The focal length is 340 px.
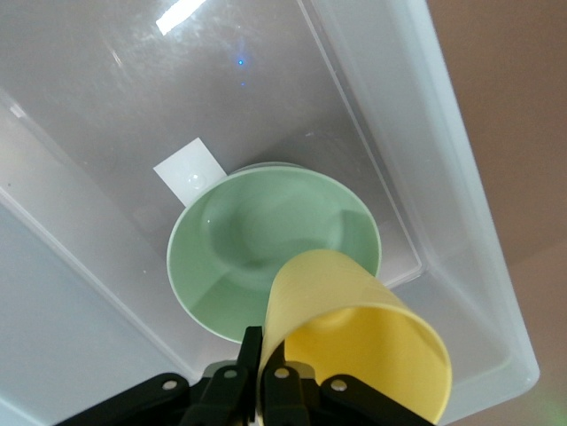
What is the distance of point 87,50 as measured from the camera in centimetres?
18.0

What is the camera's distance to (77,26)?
0.17 m

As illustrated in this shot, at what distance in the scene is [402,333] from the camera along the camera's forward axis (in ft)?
0.56

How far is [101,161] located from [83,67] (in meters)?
0.05

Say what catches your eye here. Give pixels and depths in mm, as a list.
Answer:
- plain yellow cup (359, 341): 194 mm

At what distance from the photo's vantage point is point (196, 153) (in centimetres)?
20.9

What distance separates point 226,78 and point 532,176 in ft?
0.71

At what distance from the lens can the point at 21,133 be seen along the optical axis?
0.20 m

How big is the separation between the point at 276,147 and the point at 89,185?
0.12 m

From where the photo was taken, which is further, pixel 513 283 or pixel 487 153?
pixel 513 283

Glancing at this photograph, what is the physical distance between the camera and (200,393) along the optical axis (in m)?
0.11

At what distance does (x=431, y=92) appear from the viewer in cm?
11.1

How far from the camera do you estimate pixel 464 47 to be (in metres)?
0.20

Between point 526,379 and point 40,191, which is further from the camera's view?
point 40,191

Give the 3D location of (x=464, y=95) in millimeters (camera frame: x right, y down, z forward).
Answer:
(109, -74, 208)

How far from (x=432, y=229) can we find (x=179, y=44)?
17.7cm

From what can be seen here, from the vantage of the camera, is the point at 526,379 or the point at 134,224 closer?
the point at 526,379

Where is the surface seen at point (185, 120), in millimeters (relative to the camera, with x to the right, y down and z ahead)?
(-59, -56, 200)
